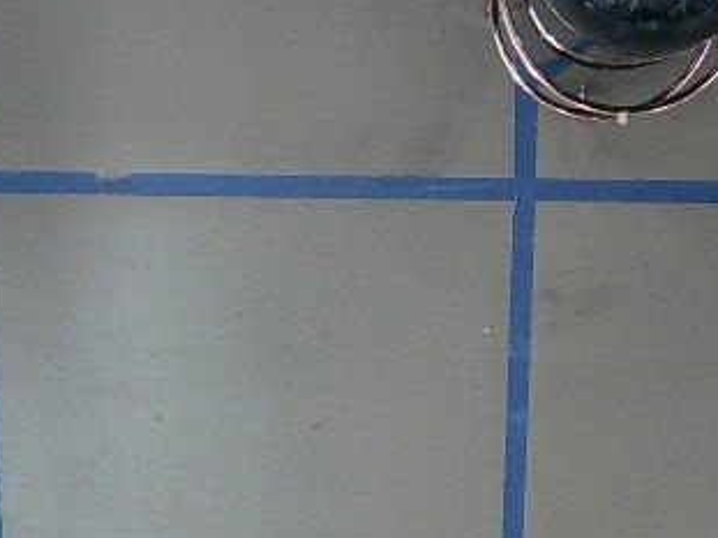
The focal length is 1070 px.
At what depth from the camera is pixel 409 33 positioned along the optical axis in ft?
1.527

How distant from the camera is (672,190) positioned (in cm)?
46.2

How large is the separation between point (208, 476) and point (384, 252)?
0.133 meters

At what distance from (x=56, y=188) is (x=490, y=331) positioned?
0.203 metres

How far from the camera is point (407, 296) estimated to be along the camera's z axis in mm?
480

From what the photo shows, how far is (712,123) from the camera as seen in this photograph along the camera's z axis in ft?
1.498

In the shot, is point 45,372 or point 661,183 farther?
point 45,372

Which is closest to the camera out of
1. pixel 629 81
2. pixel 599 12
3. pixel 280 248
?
pixel 599 12

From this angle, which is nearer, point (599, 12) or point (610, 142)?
point (599, 12)

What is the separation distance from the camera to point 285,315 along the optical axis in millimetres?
486

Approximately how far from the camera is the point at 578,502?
1.584ft

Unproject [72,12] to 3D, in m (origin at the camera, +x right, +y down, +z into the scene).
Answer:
(-0.123, -0.110, 0.480)

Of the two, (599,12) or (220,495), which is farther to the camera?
(220,495)

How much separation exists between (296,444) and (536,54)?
0.674ft

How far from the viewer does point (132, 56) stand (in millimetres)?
479

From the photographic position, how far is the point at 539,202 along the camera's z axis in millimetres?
468

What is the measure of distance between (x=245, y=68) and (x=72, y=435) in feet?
0.610

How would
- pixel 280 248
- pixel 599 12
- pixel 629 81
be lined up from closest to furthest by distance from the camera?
pixel 599 12
pixel 629 81
pixel 280 248

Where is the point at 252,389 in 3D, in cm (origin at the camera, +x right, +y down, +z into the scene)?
(-4.8, 5.5, 49.2)

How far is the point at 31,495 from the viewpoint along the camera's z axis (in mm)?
509

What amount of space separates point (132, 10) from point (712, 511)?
13.48 inches

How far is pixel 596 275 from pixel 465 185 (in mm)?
71

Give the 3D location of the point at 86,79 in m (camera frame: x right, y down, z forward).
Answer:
(-0.118, -0.082, 0.483)
